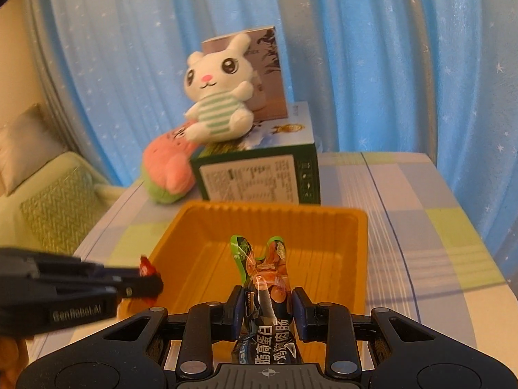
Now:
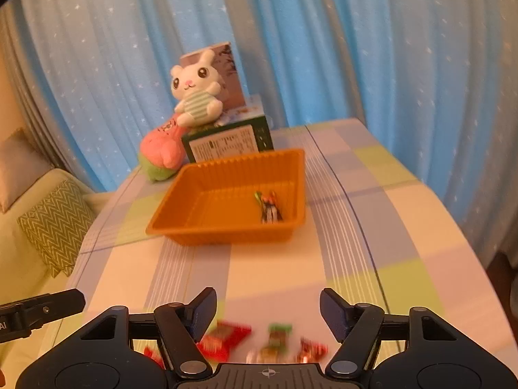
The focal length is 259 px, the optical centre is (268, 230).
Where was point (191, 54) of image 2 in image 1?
[219, 38]
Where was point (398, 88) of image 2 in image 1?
[477, 123]
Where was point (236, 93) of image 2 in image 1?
[276, 98]
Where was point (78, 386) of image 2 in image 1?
on the gripper
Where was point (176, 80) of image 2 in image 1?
[191, 73]
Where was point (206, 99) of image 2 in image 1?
[230, 106]
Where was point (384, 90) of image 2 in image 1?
[462, 122]
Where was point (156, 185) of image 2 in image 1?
[158, 209]
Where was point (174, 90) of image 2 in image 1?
[187, 87]
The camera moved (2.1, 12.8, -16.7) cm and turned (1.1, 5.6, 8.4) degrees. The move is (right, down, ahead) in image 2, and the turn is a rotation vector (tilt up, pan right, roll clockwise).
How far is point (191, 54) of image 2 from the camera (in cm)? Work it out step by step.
In image 1: (219, 38)
Lens distortion: too large to triangulate
Estimated depth ≈ 52.9 cm
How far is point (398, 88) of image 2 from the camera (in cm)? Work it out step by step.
In image 1: (477, 123)
Lens distortion: too large to triangulate
Estimated depth ≈ 68.3 cm
